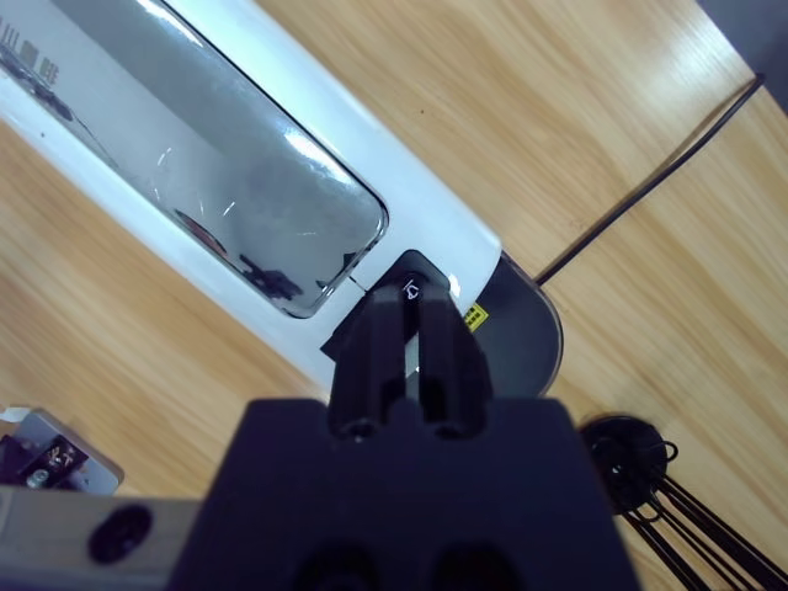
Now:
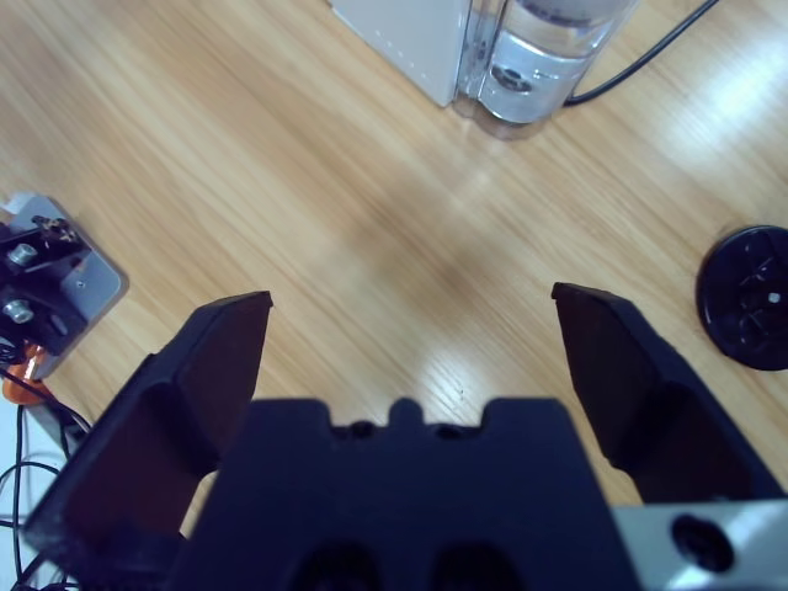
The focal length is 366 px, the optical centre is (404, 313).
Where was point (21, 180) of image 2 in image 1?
[10, 393]
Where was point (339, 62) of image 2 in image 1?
hidden
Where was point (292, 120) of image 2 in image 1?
[239, 342]
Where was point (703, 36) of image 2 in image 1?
[589, 253]
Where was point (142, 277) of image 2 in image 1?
[133, 470]
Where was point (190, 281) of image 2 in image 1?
[173, 473]
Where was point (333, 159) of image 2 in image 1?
[277, 373]
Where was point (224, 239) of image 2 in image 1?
[195, 439]
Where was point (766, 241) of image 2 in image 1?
[613, 427]
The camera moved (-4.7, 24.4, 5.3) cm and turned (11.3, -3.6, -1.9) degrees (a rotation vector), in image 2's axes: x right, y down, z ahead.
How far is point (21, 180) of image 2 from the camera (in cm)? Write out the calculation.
Match in image 1: (10, 393)
Lens distortion: too large to triangulate
Estimated depth ≈ 29.2 cm
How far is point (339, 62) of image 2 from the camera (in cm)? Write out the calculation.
Match in image 1: hidden, so can't triangulate
Estimated depth ≈ 29.2 cm
